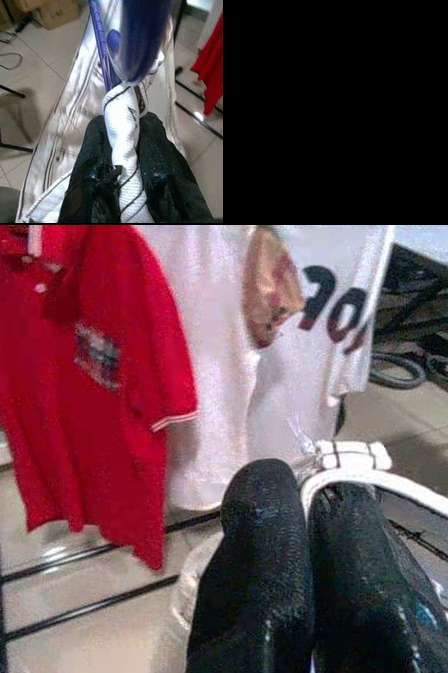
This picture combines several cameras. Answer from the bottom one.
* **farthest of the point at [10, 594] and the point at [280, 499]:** point at [10, 594]
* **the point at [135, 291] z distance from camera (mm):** 538
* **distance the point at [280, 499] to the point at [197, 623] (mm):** 22
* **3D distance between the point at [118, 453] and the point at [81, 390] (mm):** 106
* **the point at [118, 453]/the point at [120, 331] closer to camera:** point at [120, 331]
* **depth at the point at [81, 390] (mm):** 688
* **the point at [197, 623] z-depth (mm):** 67
